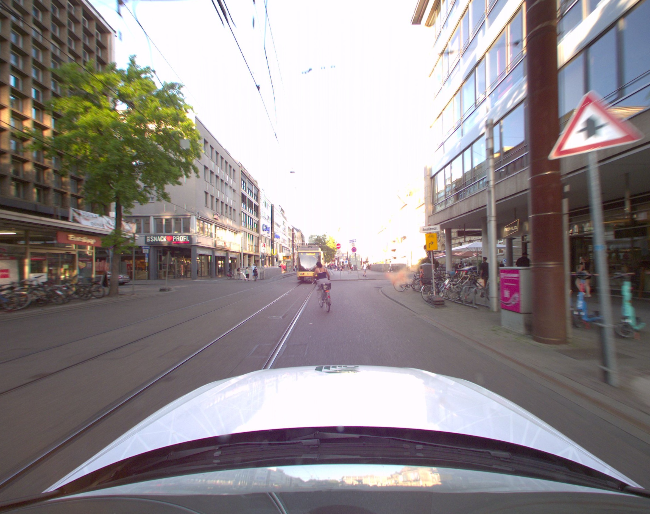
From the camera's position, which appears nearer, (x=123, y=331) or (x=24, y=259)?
(x=123, y=331)

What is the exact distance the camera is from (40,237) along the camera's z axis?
52.7 feet

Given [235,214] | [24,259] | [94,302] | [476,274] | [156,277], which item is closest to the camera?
[476,274]

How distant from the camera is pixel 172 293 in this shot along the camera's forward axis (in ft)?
52.1

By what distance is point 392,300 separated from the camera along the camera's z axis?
1196 centimetres

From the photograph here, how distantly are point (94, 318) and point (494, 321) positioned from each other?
38.1 ft

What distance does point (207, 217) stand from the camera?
111ft

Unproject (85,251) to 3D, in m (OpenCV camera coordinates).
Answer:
(-15.20, -0.34, 17.49)

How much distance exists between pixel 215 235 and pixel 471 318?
35726 millimetres

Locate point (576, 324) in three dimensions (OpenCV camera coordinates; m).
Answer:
(5.59, 1.47, 5.69)

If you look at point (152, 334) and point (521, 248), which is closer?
point (152, 334)

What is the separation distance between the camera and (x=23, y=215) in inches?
468

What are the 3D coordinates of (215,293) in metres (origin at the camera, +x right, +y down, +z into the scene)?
(-6.49, 2.17, 16.03)

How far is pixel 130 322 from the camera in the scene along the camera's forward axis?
8.00 meters

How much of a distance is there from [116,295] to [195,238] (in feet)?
59.8

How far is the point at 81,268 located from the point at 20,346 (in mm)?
14976

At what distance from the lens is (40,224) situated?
1272 centimetres

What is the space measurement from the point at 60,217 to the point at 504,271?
21036mm

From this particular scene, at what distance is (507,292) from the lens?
19.7 feet

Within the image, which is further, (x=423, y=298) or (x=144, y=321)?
(x=423, y=298)

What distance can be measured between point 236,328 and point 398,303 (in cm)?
662

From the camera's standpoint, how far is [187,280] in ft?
101

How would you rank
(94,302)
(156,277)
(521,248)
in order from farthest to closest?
(521,248)
(156,277)
(94,302)
